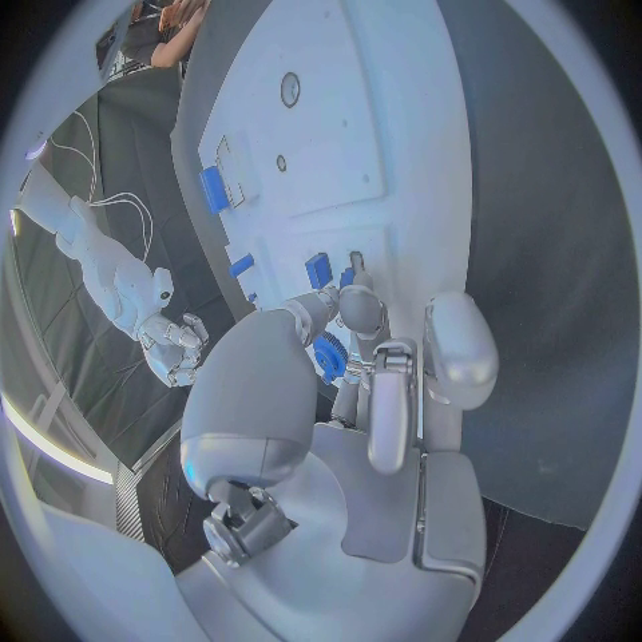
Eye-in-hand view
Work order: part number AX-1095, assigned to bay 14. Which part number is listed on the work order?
AX-1095
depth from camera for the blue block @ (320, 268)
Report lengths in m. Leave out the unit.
0.151
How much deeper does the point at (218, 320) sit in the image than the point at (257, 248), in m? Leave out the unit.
0.969
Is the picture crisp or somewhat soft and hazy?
Somewhat soft and hazy
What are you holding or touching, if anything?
A hand is by a blue toothed piece, but it's not clear whether it is being held.
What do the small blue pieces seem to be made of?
Probably plastic
